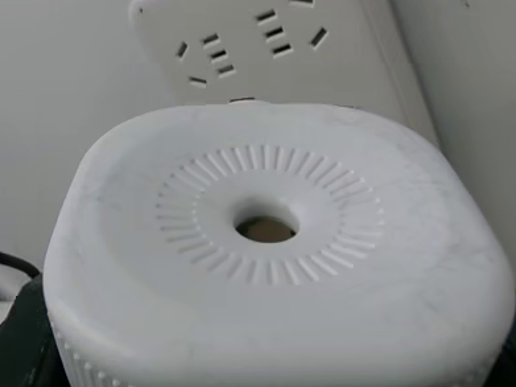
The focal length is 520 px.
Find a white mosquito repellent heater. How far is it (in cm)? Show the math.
Position in the image: (280, 284)
Edge pixels: (50, 315), (512, 315)
Apparent size = 512 − 50 = 462 px
True size ≈ 5.3 cm
Depth = focal length × true size ÷ apparent size = 520 × 5.3 ÷ 462 = 6.0 cm
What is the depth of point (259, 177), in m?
0.077
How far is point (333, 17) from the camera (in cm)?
17.4
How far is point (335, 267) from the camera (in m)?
0.064
